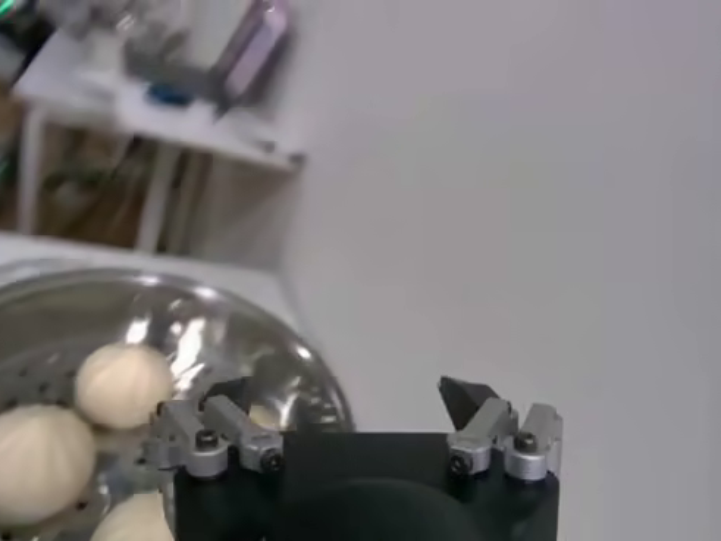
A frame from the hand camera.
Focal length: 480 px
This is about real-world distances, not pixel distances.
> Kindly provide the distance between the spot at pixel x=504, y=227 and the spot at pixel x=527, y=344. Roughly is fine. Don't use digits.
Twelve centimetres.
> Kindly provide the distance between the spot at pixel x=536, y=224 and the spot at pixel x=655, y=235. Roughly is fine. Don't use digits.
Eleven centimetres.
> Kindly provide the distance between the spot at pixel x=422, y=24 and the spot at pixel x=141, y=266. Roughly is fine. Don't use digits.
Fifty-nine centimetres.
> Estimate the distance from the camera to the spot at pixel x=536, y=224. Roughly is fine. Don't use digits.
Forty-eight centimetres.
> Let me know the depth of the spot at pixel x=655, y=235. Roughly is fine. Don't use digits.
Thirty-nine centimetres.
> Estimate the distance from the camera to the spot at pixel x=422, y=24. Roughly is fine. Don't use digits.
Sixty-nine centimetres.
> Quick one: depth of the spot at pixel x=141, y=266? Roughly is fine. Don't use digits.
Eighty-one centimetres.
